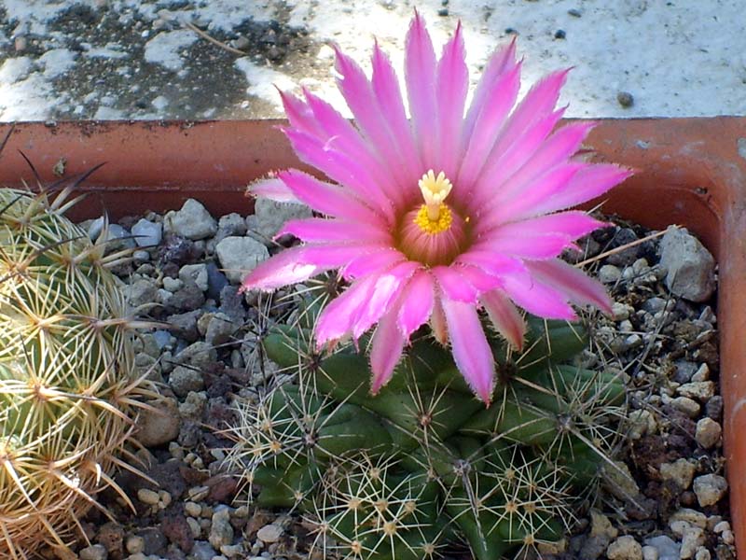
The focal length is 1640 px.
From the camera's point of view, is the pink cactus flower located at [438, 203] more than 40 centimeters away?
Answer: no
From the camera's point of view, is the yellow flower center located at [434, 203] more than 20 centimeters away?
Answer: yes
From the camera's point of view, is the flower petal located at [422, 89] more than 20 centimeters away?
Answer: yes
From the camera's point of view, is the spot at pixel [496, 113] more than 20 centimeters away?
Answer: yes
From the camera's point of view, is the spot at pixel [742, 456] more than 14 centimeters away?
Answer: yes
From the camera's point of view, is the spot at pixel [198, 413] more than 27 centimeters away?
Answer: yes
